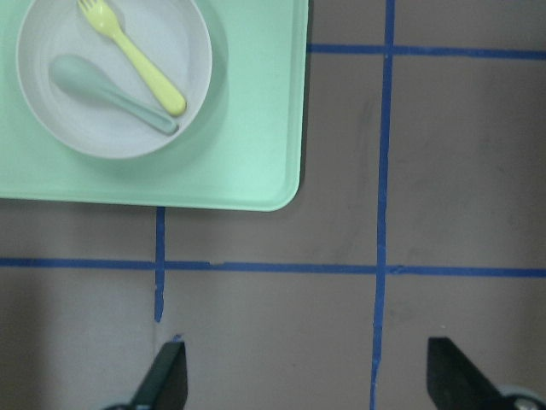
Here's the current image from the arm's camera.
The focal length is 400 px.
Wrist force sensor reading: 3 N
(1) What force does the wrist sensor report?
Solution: The wrist sensor reports a force of 3 N.
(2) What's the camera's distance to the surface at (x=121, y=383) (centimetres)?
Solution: 44.4
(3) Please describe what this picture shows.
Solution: The picture shows a white plate holding a yellow fork and a grey-green spoon, set on a pale green tray upon a grey surface with blue lines, with dark gripper fingers at the lower edge.
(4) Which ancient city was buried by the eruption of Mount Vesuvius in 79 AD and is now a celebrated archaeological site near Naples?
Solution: The city was Pompeii.
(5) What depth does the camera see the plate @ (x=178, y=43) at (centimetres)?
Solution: 41.7
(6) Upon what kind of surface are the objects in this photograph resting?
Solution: A grey surface marked with blue lines.
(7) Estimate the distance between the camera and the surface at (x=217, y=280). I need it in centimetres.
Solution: 44.0
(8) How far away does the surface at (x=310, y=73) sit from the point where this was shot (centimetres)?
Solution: 42.9
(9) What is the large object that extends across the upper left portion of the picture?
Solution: It is a pale green tray.
